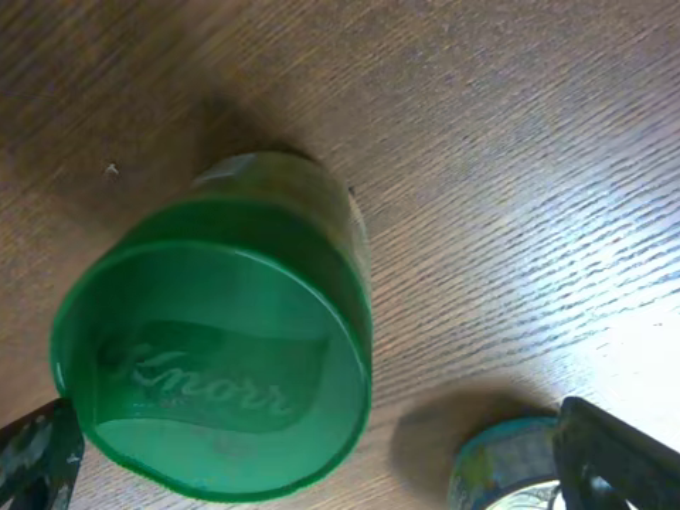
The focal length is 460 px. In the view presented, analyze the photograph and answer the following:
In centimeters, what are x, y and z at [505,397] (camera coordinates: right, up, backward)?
(7.0, -6.1, -19.8)

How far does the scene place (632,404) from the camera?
0.657ft

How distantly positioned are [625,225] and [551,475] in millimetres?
114

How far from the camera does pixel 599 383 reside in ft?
0.642

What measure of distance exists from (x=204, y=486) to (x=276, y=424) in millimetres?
26

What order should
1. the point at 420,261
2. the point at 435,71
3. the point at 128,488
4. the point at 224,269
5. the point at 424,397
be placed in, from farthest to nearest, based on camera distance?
the point at 128,488 → the point at 424,397 → the point at 420,261 → the point at 435,71 → the point at 224,269

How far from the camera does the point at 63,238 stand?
0.169 metres

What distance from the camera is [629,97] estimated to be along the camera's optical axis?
0.152m

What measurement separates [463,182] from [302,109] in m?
0.061

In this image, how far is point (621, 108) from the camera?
0.502 feet

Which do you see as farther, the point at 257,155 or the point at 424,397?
the point at 424,397

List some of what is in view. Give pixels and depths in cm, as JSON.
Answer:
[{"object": "tin can", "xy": [512, 461], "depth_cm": 18.3}, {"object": "green-lidded jar", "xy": [220, 353], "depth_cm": 8.7}]

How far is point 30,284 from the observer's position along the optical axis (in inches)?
6.92

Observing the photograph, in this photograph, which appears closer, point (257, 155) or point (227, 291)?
point (227, 291)

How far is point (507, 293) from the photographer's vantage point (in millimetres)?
179

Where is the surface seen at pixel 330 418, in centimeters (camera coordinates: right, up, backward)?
(-0.2, -3.3, -9.3)

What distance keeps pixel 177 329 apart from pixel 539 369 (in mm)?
159

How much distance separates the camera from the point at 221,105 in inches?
5.95
